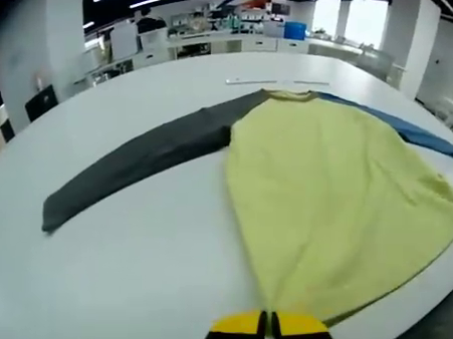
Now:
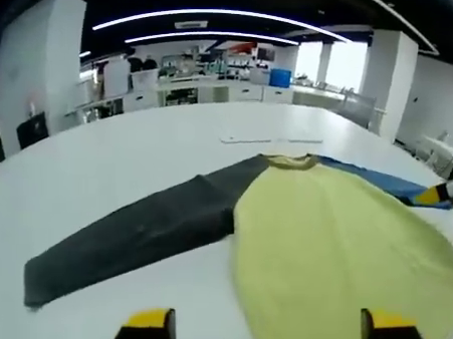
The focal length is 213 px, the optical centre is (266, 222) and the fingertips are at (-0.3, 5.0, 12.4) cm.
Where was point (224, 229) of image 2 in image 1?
[221, 145]
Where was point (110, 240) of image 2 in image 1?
[119, 164]
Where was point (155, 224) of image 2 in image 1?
[159, 146]
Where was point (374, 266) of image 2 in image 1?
[360, 183]
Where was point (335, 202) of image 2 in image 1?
[329, 129]
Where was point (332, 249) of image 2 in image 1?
[322, 168]
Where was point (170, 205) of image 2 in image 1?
[174, 130]
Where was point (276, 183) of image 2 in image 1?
[274, 111]
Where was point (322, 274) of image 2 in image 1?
[308, 184]
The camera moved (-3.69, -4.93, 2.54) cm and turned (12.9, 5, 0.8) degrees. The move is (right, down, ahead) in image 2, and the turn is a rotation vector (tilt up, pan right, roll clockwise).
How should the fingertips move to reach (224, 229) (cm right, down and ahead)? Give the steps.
Match in image 1: (221, 145)
Lens distortion: too large to triangulate
Estimated depth ≈ 25.7 cm
Right of the camera = (x - centre x) * depth / focal length = (224 - 266) * 25.7 / 213 = -5.1 cm
Down from the camera = (y - centre y) * depth / focal length = (229 - 222) * 25.7 / 213 = 0.8 cm
From the fingertips = (right, down, depth) - fingertips = (-5.1, 0.8, 25.7) - (-0.3, 5.0, 12.4) = (-4.8, -4.2, 13.3) cm
Between the fingers? no
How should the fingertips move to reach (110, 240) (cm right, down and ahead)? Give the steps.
Match in image 1: (119, 164)
Lens distortion: too large to triangulate
Estimated depth ≈ 21.2 cm
Right of the camera ≈ -19.4 cm
Down from the camera ≈ 2.2 cm
From the fingertips = (right, down, depth) - fingertips = (-19.4, 2.2, 21.2) - (-0.3, 5.0, 12.4) = (-19.1, -2.8, 8.8) cm
Between the fingers? no
